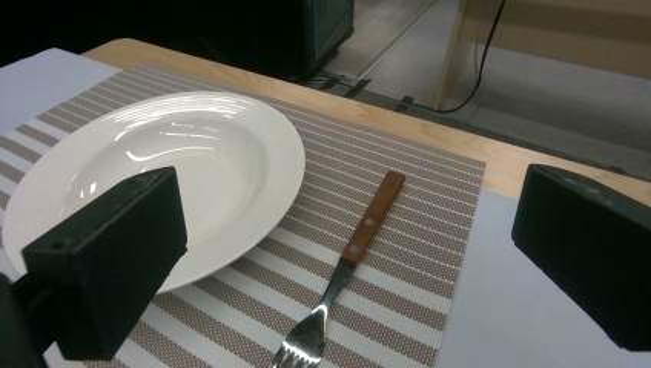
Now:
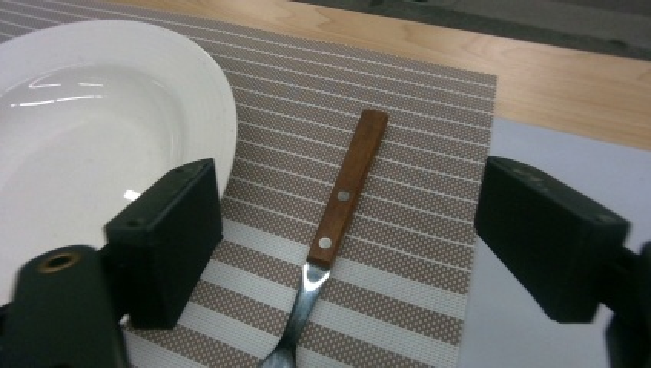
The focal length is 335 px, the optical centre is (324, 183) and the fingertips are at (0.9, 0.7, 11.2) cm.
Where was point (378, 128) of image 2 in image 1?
[397, 183]
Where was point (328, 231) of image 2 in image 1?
[356, 242]
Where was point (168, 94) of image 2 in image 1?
[258, 143]
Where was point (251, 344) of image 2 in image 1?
[292, 311]
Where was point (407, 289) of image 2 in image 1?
[409, 290]
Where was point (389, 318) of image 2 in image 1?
[394, 307]
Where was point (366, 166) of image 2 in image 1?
[386, 206]
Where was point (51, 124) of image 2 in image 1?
[178, 150]
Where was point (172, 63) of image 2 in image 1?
[265, 123]
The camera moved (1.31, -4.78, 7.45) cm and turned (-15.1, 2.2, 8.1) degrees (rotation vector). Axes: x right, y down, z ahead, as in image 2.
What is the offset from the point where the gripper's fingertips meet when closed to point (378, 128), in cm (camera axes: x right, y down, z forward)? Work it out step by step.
Same point in image 1: (397, 183)
Lens distortion: small
Corrected for the turn = (397, 183) rotated by (15.1, -2.2, -8.1) degrees = (379, 83)
Shift in y = 83 - 128 = -45 px
Pixels from centre = 83 - 183 = -100 px
Depth = (focal length * move down - pixels from centre * move ahead) / shift = (335 * (-4.78) - (-100) * 7.45) / (-45) = (-1601.3 - (-745)) / (-45) = -856.3 / (-45) = 19.0 cm
Right of the camera = (x - centre x) * depth / focal length = (378 - 324) * 19.0 / 335 = 3.1 cm
Down from the camera = (y - centre y) * depth / focal length = (128 - 183) * 19.0 / 335 = -3.1 cm
From the fingertips = (right, down, depth) - fingertips = (3.1, -3.1, 19.0) - (0.9, 0.7, 11.2) = (2.2, -3.8, 7.8) cm
If I closed now, would that point be between the fingertips? no
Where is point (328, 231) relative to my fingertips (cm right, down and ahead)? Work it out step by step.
Same point in image 1: (356, 242)
Lens distortion: small
Corrected for the turn = (356, 242) rotated by (15.1, -2.2, -8.1) degrees = (344, 149)
Shift in y = 149 - 231 = -82 px
Pixels from centre = 149 - 183 = -34 px
Depth = (focal length * move down - pixels from centre * move ahead) / shift = (335 * (-4.78) - (-34) * 7.45) / (-82) = (-1601.3 - (-253.3)) / (-82) = -1348 / (-82) = 16.4 cm
Right of the camera = (x - centre x) * depth / focal length = (328 - 324) * 16.4 / 335 = 0.2 cm
Down from the camera = (y - centre y) * depth / focal length = (231 - 183) * 16.4 / 335 = 2.3 cm
From the fingertips = (right, down, depth) - fingertips = (0.2, 2.3, 16.4) - (0.9, 0.7, 11.2) = (-0.7, 1.6, 5.2) cm
If I closed now, would that point be between the fingertips? no
